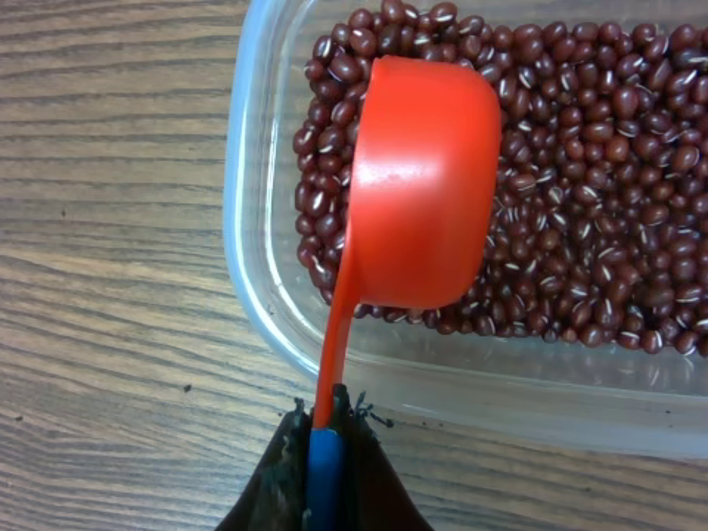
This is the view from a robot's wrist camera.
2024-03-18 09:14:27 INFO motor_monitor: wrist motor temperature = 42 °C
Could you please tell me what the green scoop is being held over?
The scoop is actually red, and it is held over dark red beans.
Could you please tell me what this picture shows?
A gripper holds a red scoop over a clear plastic container of dark red beans on a wooden surface.
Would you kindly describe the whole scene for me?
A clear plastic container with a layer of shiny, dark red beans sits on a brown wood-grain surface. A red scoop is held over the beans by dark gripper fingers at the bottom of the view, with a blue section on its handle.
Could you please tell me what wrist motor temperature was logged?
It was 42 °C.
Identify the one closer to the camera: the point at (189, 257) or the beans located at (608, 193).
The beans located at (608, 193)
